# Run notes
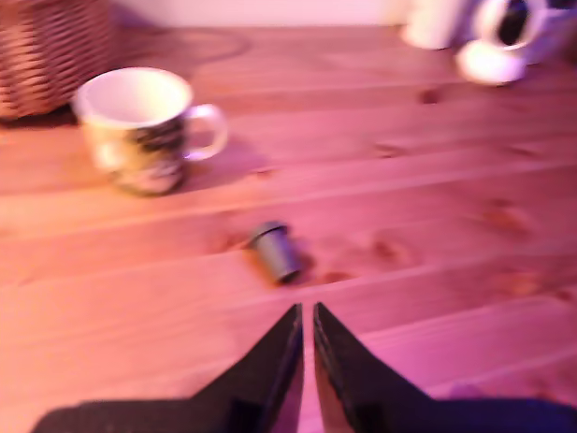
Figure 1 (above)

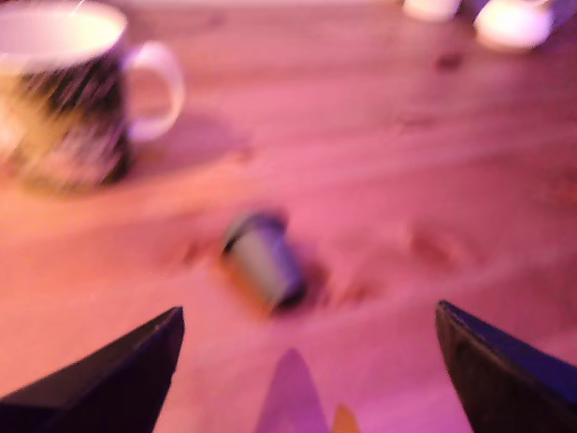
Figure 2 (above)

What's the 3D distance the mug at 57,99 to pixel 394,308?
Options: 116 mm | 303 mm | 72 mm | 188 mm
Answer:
188 mm
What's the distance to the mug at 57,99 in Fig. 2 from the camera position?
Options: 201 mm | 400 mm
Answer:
201 mm
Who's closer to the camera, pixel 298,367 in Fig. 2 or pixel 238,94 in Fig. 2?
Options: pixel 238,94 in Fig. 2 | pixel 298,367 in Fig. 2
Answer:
pixel 298,367 in Fig. 2
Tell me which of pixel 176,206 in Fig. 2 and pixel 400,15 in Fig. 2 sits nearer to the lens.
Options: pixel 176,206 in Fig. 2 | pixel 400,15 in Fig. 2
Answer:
pixel 176,206 in Fig. 2
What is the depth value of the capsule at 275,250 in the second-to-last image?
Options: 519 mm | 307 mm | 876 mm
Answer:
307 mm
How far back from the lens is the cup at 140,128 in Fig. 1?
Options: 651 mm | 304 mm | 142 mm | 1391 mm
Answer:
304 mm
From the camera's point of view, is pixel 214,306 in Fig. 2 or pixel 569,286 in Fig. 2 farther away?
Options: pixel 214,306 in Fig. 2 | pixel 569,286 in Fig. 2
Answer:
pixel 569,286 in Fig. 2
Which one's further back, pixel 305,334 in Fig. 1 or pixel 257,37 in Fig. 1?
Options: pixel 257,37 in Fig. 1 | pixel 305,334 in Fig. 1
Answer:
pixel 257,37 in Fig. 1
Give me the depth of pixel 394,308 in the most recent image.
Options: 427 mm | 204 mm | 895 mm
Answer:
204 mm
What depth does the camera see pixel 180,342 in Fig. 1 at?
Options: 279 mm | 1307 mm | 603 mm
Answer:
279 mm
